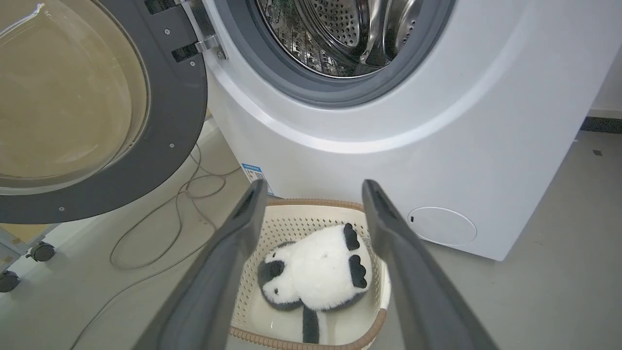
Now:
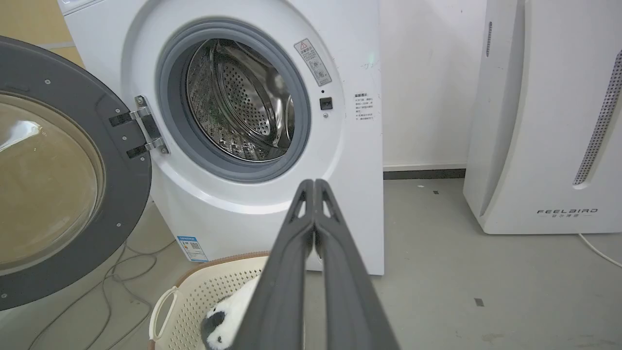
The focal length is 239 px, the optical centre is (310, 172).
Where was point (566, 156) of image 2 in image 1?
out of view
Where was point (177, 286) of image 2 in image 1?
hidden
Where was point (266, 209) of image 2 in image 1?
[347, 147]
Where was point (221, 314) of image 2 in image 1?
[280, 264]
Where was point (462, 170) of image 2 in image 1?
out of view
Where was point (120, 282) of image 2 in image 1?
[192, 199]
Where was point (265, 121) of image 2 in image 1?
[354, 26]
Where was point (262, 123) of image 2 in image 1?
[349, 28]
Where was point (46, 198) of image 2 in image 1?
[82, 107]
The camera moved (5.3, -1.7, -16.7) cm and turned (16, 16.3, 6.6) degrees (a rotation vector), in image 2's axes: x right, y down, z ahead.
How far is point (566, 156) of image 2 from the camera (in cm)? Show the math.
Match in image 1: out of view, so can't triangulate
Estimated depth ≈ 51.9 cm
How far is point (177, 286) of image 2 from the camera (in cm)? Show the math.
Match in image 1: hidden, so can't triangulate
Estimated depth ≈ 53.8 cm
